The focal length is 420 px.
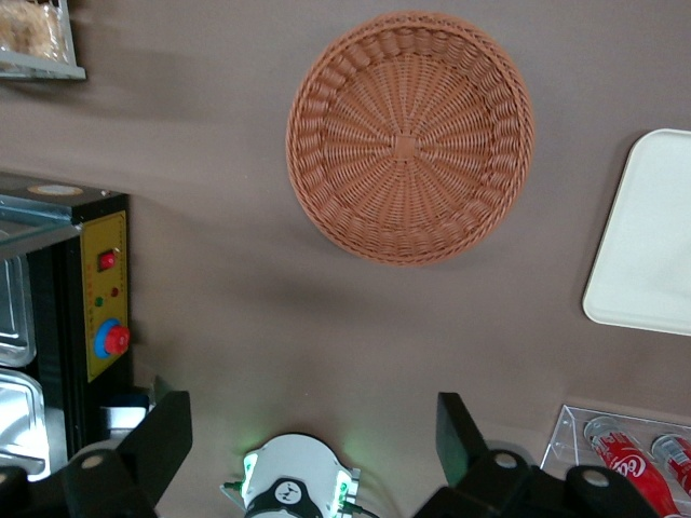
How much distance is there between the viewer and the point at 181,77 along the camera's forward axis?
0.551 meters

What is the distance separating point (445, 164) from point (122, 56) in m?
0.449

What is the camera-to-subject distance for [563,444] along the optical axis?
663 millimetres

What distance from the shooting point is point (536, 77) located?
511 millimetres

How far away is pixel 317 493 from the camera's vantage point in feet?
2.049

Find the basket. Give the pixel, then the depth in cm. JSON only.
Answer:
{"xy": [409, 138], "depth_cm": 53.6}

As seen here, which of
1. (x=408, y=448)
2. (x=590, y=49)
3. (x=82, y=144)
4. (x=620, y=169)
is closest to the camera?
(x=590, y=49)

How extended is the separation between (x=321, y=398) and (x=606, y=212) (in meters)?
0.501

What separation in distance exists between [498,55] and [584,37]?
128mm

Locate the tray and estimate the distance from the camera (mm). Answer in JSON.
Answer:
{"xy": [652, 259], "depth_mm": 562}

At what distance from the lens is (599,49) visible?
496 millimetres

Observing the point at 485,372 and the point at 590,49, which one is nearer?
the point at 590,49

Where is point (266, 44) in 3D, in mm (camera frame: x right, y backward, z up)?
(-105, -529, 279)

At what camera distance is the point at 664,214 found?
543 mm

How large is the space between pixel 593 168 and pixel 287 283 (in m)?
0.443

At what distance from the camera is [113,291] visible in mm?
608

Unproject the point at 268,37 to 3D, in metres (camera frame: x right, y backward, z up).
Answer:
(-0.101, -0.526, 0.287)

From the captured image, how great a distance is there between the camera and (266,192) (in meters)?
0.588

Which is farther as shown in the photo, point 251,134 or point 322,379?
point 322,379
